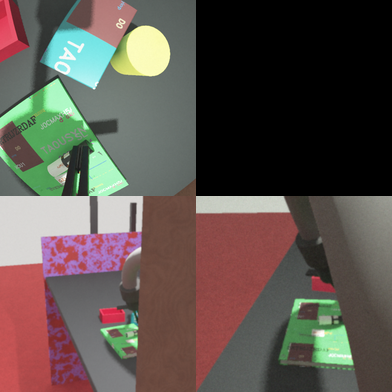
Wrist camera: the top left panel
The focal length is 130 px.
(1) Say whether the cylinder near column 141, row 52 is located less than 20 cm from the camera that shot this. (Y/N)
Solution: Y
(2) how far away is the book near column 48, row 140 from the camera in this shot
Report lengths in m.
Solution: 0.154 m
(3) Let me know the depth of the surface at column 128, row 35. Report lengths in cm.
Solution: 10.7 cm
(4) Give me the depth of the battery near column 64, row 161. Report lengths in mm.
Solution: 146 mm
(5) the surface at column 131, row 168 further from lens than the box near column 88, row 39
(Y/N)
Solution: Y
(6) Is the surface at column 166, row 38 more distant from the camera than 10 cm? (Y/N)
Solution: Y
